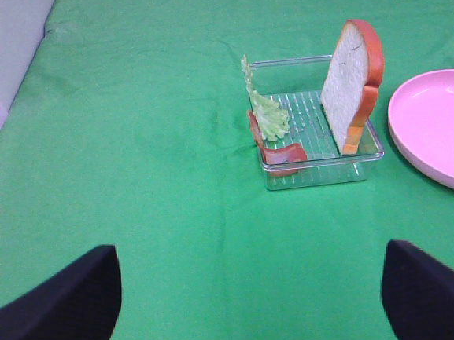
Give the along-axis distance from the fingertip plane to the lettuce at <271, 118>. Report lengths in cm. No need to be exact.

roughly 40 centimeters

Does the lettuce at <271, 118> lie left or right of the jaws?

right

